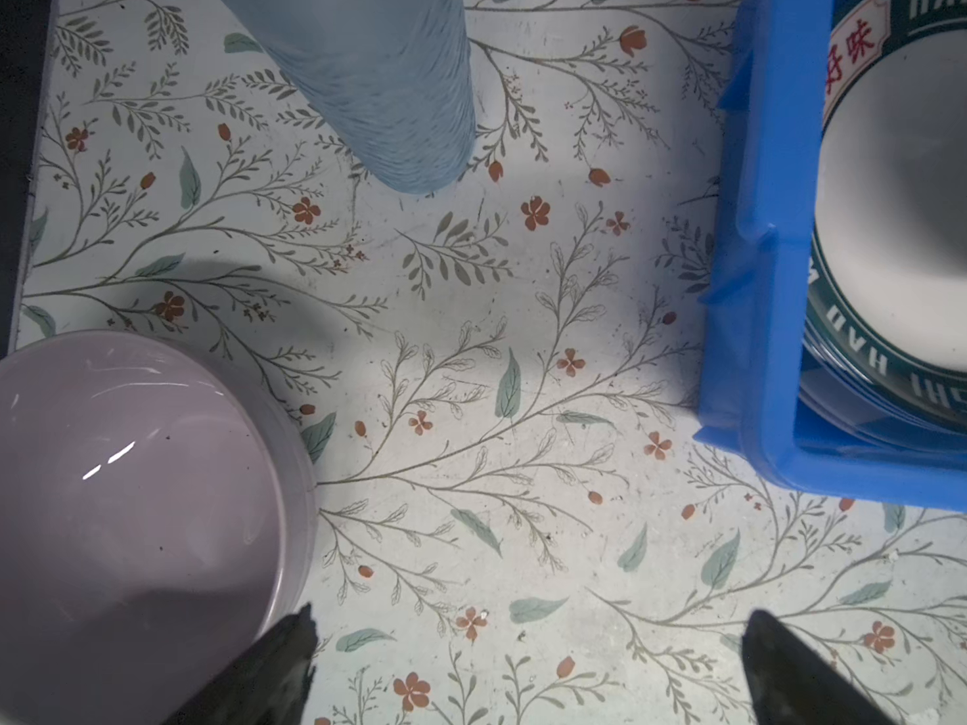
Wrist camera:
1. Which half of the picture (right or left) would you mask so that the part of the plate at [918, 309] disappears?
Right
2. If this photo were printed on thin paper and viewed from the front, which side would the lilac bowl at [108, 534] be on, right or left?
Left
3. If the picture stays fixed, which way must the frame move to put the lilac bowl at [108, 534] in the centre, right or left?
Left
